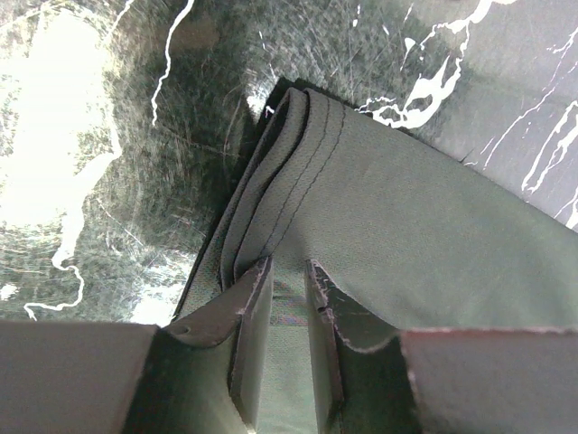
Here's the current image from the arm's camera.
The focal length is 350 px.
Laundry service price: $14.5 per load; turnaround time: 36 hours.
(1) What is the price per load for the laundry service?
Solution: $14.5 per load
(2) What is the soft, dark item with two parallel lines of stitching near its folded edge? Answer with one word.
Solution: Fabric
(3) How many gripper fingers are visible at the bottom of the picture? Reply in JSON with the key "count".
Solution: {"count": 2}
(4) Based on this wrist cam shot, is the shirt at (x=406, y=199) left of where the TCP is now? Return a boolean.
Solution: false
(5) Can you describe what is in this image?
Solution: A dark gripper is held over a piece of dark greenish-grey fabric with a stitched hem, lying on a dark marbled surface with white veins.
